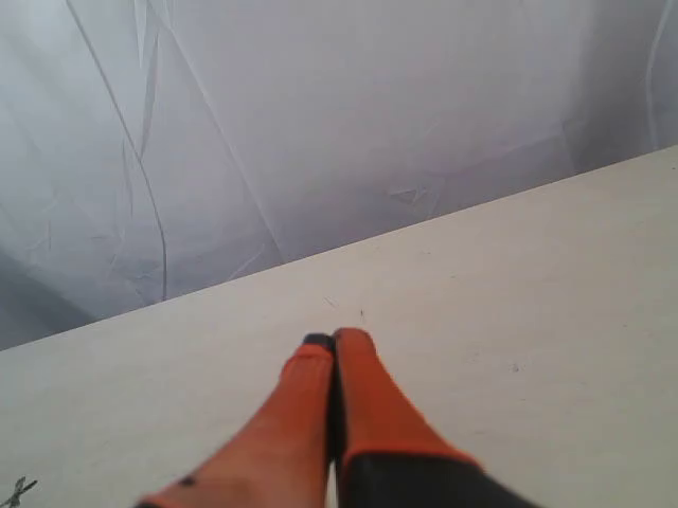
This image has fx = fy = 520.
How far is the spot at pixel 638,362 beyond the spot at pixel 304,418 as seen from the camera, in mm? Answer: 289 millimetres.
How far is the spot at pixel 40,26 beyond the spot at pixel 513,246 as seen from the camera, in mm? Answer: 194 millimetres.
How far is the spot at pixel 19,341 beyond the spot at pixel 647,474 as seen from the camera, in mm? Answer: 751 millimetres.
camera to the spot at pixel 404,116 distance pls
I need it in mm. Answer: 763 millimetres.
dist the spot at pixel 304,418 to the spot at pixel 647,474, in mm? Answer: 302 millimetres.
